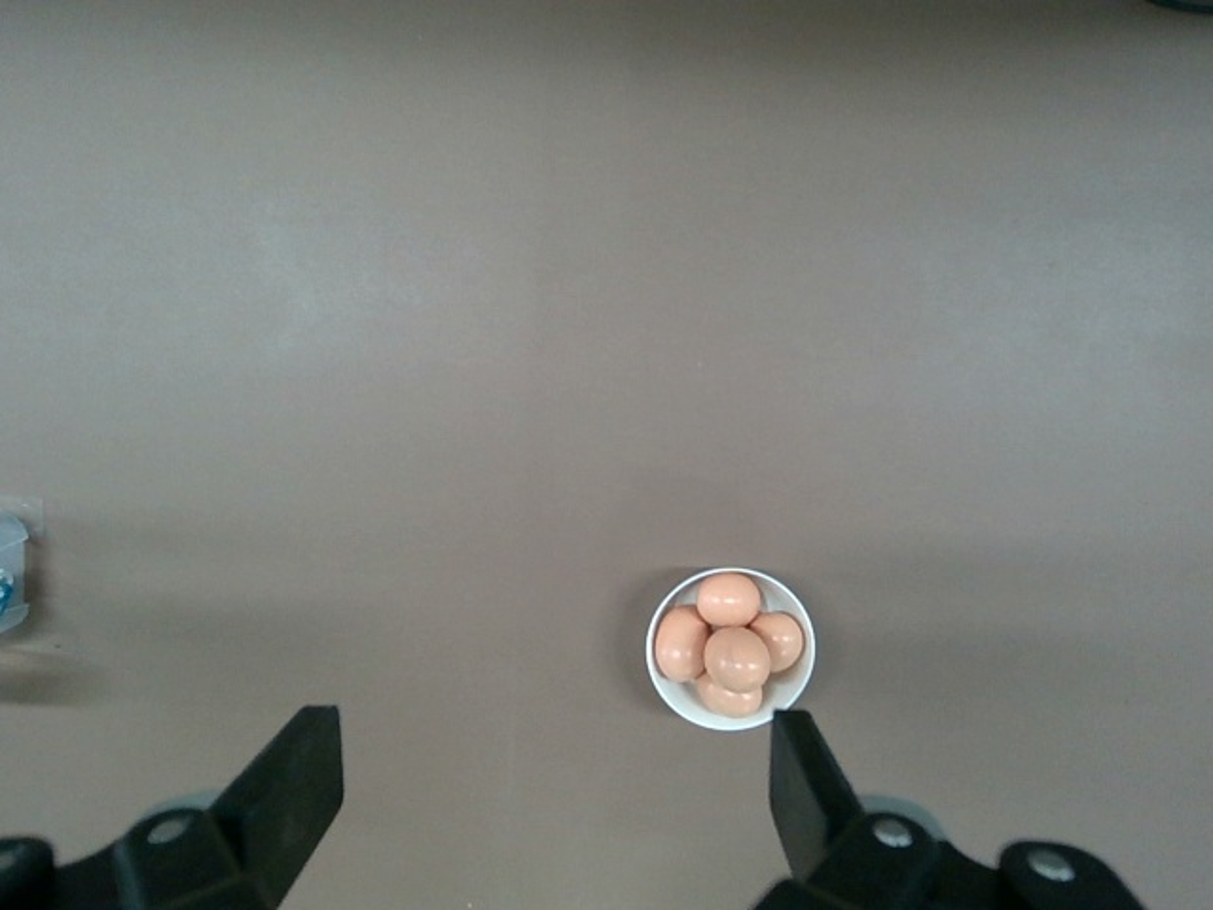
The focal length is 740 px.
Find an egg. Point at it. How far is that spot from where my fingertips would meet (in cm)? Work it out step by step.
Where the fingertips would meet: pixel (562, 725), depth ≈ 16.4 cm
Egg: pixel (679, 639), depth ≈ 51.6 cm
Forward = object depth − fingertip depth = 51.6 − 16.4 = 35.2 cm
Right of the fingertips ≈ 5.9 cm
Down from the fingertips ≈ 6.8 cm
Total distance = √(forward² + right² + down²) = √(35.2² + 5.9² + 6.8²) = 36.3 cm
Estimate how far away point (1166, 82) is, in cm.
51.2
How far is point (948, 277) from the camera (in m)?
0.53
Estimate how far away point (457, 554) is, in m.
0.56
